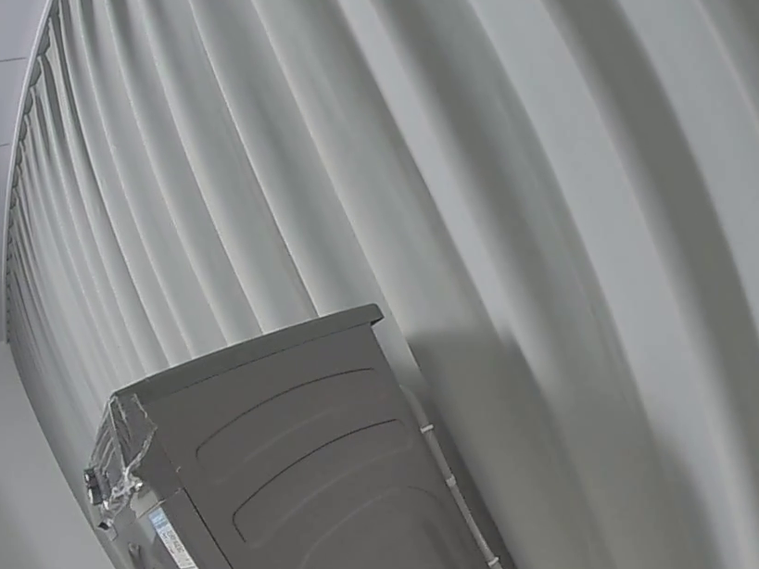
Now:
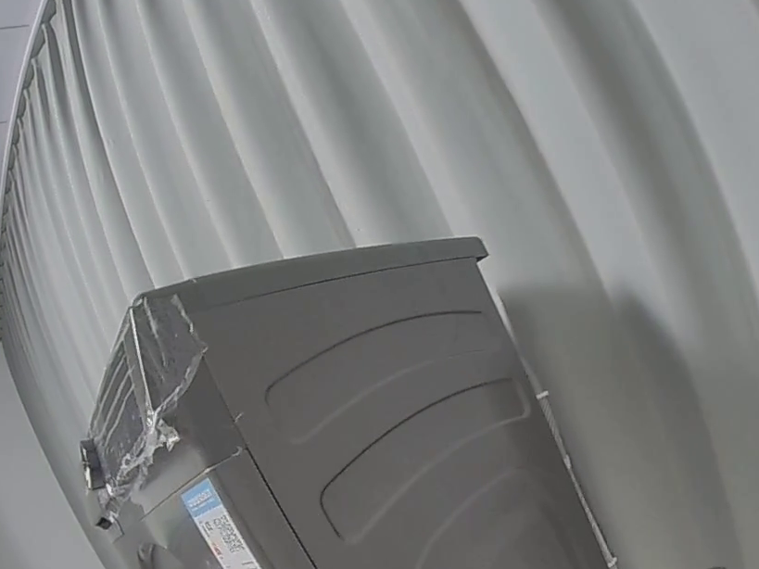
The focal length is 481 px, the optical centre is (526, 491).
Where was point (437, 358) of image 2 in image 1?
[329, 410]
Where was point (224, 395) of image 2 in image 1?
[169, 455]
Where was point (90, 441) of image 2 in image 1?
[91, 468]
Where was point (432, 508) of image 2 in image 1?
[318, 521]
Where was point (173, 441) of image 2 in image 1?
[139, 485]
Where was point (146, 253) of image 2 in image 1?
[136, 279]
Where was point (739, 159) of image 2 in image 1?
[593, 220]
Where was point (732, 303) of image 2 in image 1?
[593, 344]
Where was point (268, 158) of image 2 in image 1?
[230, 211]
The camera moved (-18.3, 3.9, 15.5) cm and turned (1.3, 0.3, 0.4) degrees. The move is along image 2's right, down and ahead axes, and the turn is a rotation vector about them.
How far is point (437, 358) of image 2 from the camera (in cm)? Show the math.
In image 1: (329, 410)
Lens distortion: too large to triangulate
Depth by eye ≈ 46.6 cm
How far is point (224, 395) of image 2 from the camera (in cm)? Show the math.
In image 1: (169, 455)
Lens distortion: too large to triangulate
Depth by eye ≈ 28.7 cm
